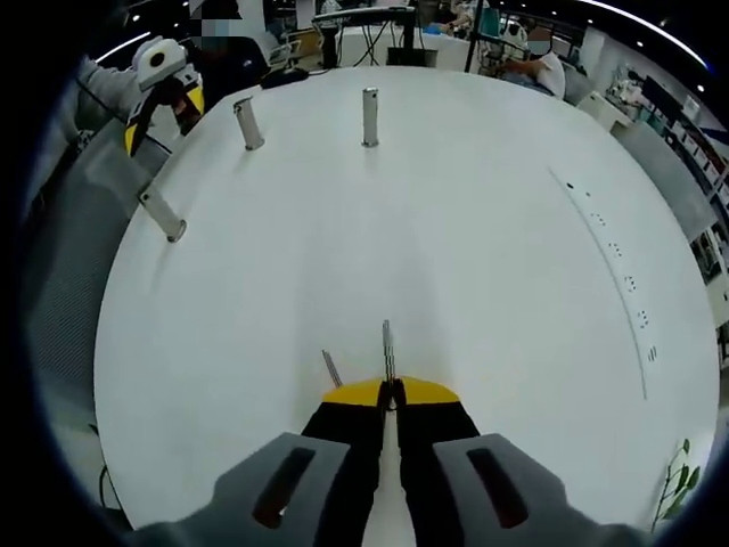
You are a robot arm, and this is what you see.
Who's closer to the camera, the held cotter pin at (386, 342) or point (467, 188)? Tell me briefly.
I'd say the held cotter pin at (386, 342).
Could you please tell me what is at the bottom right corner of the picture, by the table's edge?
It is a small sprig with green leaves.
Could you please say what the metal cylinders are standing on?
The white table
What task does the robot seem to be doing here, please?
It seems to be handling a thin metal pin, perhaps to fit it into one of the metal posts on the table.
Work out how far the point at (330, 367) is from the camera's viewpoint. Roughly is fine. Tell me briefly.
I'd estimate 125 millimeters.
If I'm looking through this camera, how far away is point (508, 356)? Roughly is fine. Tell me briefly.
Point (508, 356) sits about 127 millimeters away.
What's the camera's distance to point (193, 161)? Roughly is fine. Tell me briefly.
Around 237 millimeters.
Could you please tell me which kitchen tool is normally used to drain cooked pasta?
A colander
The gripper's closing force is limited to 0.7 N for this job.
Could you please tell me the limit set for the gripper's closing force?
The gripper's closing force is limited to 0.7 N.
